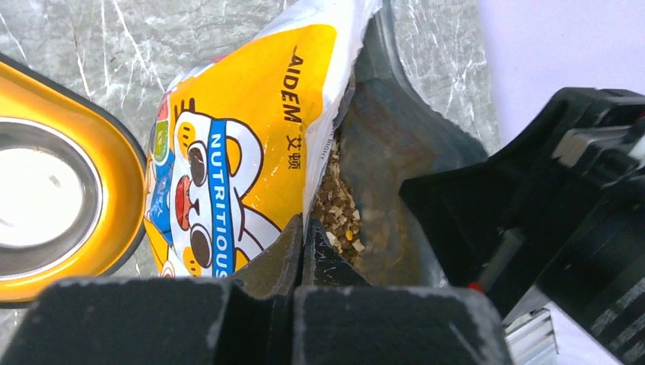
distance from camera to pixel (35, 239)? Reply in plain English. The camera is 31.3cm from pixel (35, 239).
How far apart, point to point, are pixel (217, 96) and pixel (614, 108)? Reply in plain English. Straight line: 17.7cm.
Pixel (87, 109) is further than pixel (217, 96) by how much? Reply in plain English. Approximately 14.8cm.
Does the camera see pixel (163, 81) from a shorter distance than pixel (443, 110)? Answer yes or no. yes
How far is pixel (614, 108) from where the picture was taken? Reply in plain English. About 10.0cm.
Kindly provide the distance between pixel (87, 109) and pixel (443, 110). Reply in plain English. Straight line: 48.9cm.
